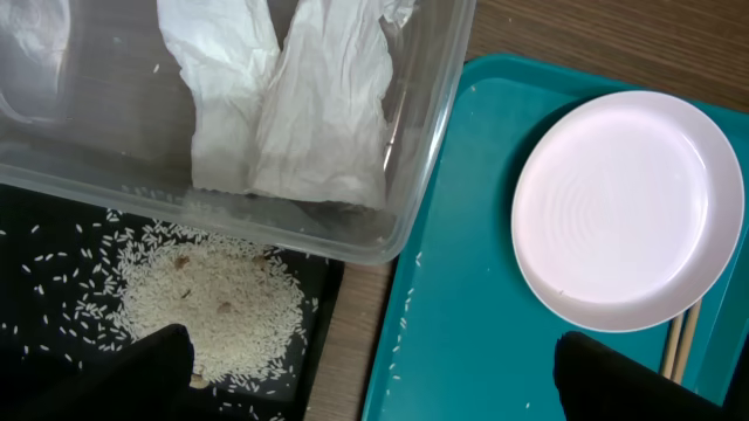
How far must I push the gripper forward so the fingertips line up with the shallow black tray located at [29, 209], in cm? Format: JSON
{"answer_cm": 17.8}
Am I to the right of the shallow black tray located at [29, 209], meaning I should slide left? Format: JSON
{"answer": true}
